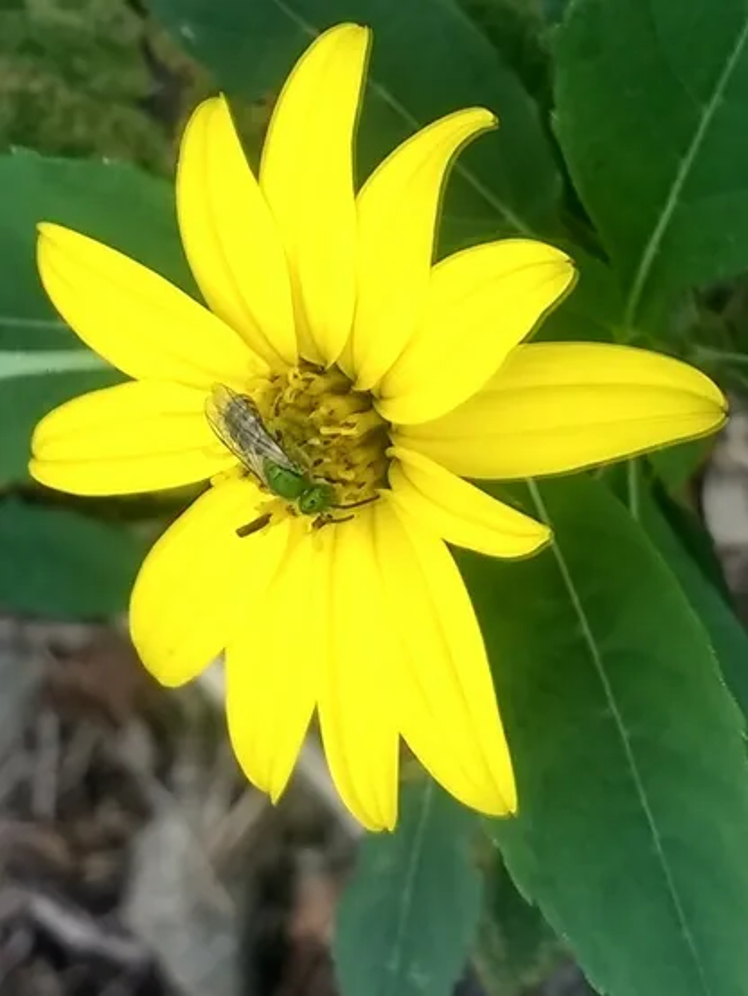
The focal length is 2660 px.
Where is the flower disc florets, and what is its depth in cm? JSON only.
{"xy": [326, 428], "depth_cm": 19.8}
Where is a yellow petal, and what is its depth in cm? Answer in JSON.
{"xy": [319, 186], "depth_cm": 19.1}
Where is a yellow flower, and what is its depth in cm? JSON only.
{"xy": [349, 425], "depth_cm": 19.9}
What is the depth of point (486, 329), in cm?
18.2
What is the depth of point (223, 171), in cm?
19.7
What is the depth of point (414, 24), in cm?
22.8
